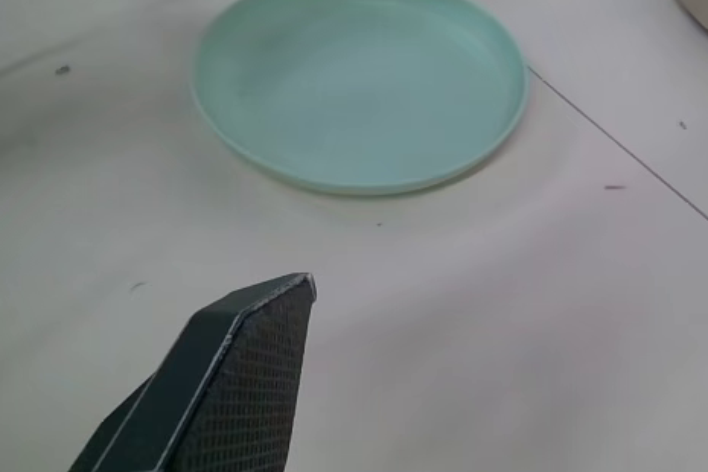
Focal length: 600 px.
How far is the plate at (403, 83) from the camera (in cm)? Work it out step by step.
True size ≈ 19.3 cm
Endpoints: (194, 83), (527, 83)
Size in the image = 527 − 194 = 333 px
Distance = focal length × true size ÷ size in the image = 600 × 19.3 ÷ 333 = 34.8 cm
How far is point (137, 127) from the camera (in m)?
0.330
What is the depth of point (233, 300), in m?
0.084
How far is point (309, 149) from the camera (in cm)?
33.4
